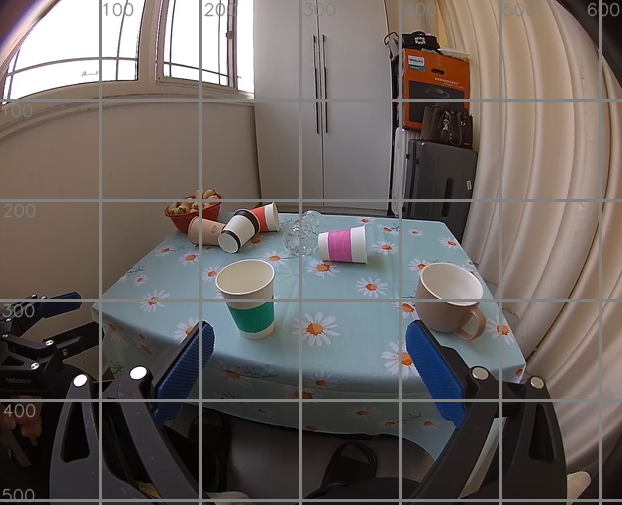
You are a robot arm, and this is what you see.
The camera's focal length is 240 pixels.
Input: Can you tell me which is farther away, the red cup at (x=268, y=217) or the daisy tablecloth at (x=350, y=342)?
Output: I'd go with the red cup.
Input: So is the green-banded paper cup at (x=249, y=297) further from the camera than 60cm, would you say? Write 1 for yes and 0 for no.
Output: 0
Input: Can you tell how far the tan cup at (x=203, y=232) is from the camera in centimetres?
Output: 52.7cm from the camera.
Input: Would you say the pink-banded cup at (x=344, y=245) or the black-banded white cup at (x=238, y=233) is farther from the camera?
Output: It's the black-banded white cup.
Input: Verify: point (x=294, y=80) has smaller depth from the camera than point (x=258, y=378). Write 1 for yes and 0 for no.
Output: 0
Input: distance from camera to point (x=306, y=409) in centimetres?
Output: 32.7cm from the camera.
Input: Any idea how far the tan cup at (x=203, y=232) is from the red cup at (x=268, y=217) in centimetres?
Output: Approximately 16.3cm.
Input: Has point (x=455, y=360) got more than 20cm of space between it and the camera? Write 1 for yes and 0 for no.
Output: 0
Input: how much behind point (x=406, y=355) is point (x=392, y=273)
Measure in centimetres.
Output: Estimated 15.8cm.
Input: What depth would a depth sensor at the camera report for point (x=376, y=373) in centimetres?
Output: Estimated at 25.9cm.
